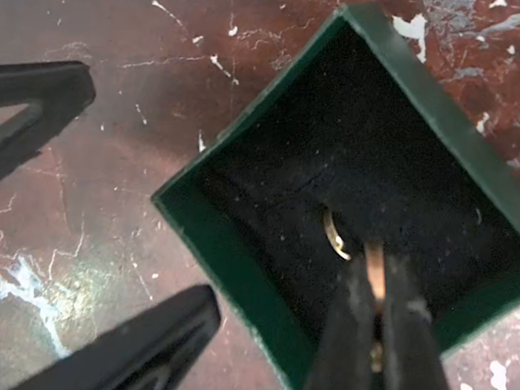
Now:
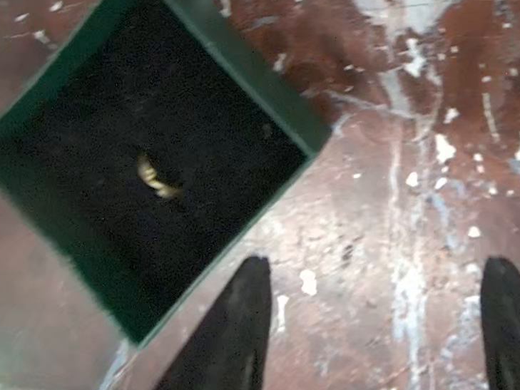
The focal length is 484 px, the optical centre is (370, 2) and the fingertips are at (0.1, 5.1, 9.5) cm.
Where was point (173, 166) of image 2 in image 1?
[361, 233]
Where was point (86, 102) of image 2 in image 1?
[271, 150]
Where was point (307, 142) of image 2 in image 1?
out of view
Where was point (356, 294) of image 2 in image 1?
out of view
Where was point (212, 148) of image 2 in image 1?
[409, 222]
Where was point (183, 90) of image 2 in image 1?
[380, 153]
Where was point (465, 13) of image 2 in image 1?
out of view
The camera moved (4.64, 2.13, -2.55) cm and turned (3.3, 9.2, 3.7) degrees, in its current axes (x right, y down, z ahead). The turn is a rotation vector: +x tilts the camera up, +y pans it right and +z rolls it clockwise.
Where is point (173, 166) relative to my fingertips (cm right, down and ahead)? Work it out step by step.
Match in image 1: (361, 233)
Lens distortion: small
With the camera's turn undone = (361, 233) rotated by (-3.3, -9.2, -3.7) degrees = (298, 274)
Parallax in x = 298 − 173 = 125 px
Pixels from centre = 298 − 370 = -72 px
Depth = (focal length × move right − pixels from centre × move ahead) ÷ parallax = (484 × 4.64 − (-72) × (-2.55)) ÷ 125 = (2245.76 − 183.6) ÷ 125 = 2062.16 ÷ 125 = 16.5 cm
Right of the camera ≈ -6.7 cm
Down from the camera ≈ 5.2 cm
Offset = (right, down, depth) − fingertips = (-6.7, 5.2, 16.5) − (0.1, 5.1, 9.5) = (-6.8, 0.1, 7.0) cm
Between the fingers? no
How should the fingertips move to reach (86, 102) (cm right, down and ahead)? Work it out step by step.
Match in image 1: (271, 150)
Lens distortion: small
With the camera's turn undone = (271, 150) rotated by (-3.3, -9.2, -3.7) degrees = (195, 198)
Parallax in x = 195 − 86 = 109 px
Pixels from centre = 195 − 370 = -175 px
Depth = (focal length × move right − pixels from centre × move ahead) ÷ parallax = (484 × 4.64 − (-175) × (-2.55)) ÷ 109 = (2245.76 − 446.25) ÷ 109 = 1799.51 ÷ 109 = 16.5 cm
Right of the camera ≈ -9.7 cm
Down from the camera ≈ 3.2 cm
Offset = (right, down, depth) − fingertips = (-9.7, 3.2, 16.5) − (0.1, 5.1, 9.5) = (-9.8, -1.9, 7.0) cm
Between the fingers? no
